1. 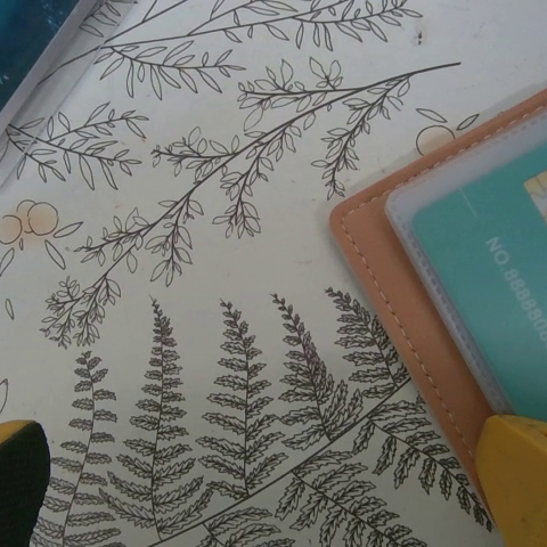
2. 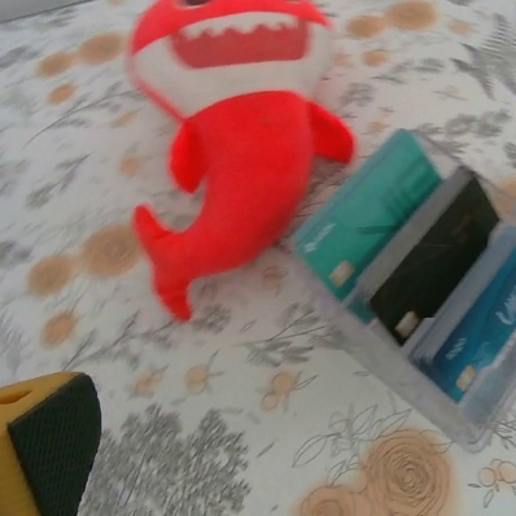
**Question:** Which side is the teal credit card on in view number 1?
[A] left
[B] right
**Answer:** B

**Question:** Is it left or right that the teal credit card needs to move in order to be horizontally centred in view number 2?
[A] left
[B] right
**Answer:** A

